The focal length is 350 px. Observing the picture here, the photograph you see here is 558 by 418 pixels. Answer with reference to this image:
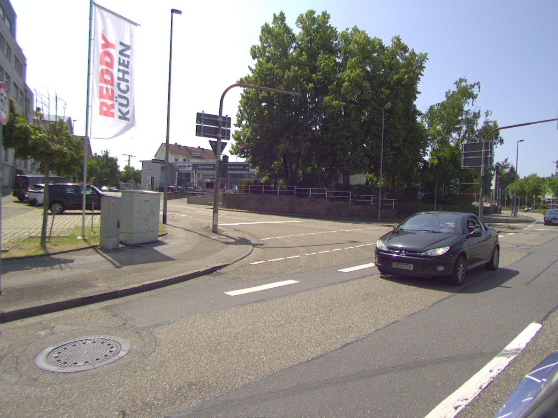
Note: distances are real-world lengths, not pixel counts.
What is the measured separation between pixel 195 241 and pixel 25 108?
5.83m

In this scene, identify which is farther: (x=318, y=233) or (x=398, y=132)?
(x=398, y=132)

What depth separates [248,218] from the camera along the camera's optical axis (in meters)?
24.5

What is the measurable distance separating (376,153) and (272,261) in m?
27.0

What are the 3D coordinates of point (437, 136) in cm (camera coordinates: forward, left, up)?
(4090, -1815, 807)

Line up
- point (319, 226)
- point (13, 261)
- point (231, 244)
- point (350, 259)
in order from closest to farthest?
point (13, 261), point (350, 259), point (231, 244), point (319, 226)

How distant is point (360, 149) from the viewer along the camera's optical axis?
33.1 meters

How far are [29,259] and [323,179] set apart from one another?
66.3 metres

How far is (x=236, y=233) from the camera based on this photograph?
14.1m

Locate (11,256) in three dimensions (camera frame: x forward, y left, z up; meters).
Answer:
(7.14, 5.76, -0.98)

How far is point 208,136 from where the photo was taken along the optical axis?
1412cm

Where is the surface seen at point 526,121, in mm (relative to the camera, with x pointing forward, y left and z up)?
(21501, -14724, 5044)

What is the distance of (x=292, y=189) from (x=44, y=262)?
106 feet

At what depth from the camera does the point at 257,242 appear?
12.8 metres

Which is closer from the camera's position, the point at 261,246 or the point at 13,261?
the point at 13,261

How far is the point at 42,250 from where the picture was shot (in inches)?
314

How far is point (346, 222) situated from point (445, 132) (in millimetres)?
22302

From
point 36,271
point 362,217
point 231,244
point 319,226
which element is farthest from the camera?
point 362,217

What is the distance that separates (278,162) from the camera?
42.8 m

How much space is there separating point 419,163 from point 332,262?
3046 cm

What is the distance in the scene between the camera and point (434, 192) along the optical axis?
35142 mm

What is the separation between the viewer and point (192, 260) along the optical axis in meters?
8.19
